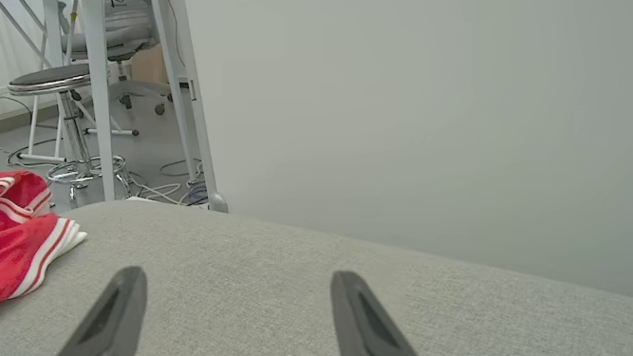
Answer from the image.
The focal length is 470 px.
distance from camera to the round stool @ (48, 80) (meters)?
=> Approximately 1.291 m.
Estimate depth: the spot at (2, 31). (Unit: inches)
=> Approximately 110.4 in.
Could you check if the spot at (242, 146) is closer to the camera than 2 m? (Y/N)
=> Y.
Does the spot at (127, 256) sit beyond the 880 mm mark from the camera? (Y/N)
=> N.
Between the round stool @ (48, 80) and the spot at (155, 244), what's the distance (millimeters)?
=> Approximately 1114 mm.
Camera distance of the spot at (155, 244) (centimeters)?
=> Approximately 44.2 cm.
